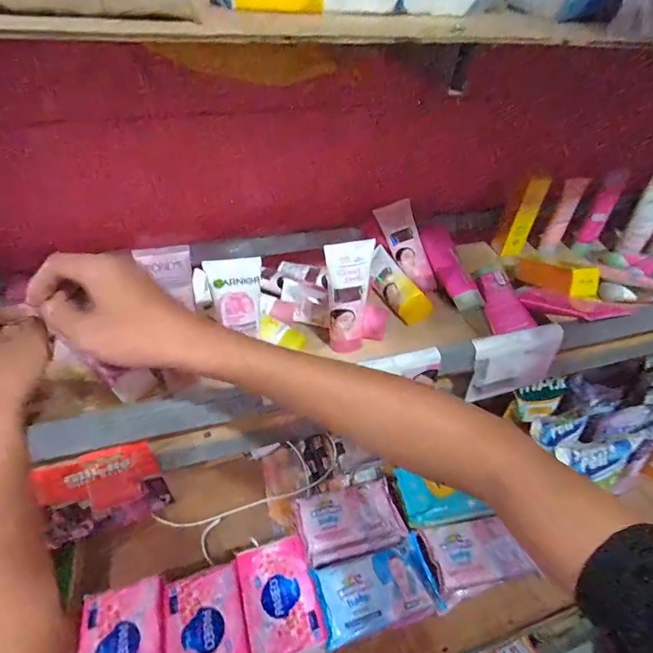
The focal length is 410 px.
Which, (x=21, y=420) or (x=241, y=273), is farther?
(x=241, y=273)

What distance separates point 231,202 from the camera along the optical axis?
2.255ft

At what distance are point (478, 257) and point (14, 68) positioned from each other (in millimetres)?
748

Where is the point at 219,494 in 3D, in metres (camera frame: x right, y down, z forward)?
(-0.222, 0.348, 0.837)

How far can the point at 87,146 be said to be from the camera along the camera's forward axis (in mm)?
580

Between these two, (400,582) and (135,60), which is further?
(400,582)

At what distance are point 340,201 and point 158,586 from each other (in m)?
0.663

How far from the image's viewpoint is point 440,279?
0.616 metres

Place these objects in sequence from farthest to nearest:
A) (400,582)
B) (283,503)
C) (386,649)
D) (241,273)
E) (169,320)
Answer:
(386,649)
(283,503)
(400,582)
(241,273)
(169,320)

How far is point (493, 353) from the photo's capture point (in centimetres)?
45.1

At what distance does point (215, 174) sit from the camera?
66.0 cm

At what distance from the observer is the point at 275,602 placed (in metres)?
0.600

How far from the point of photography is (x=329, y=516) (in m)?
0.681

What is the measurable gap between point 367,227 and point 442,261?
0.435ft

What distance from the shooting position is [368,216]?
66.8 cm

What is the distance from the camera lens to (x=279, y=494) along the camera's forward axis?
0.821 meters

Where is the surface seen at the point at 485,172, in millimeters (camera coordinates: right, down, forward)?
(265, -257, 679)

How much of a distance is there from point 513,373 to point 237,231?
49.6 cm

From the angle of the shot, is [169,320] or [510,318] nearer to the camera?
[169,320]

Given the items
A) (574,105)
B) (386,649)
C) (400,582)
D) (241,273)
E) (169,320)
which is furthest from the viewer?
(386,649)

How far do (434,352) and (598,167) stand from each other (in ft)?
1.469

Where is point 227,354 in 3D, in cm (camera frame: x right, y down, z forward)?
(-7.2, 2.0, 29.2)

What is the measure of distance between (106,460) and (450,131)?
70.6 centimetres
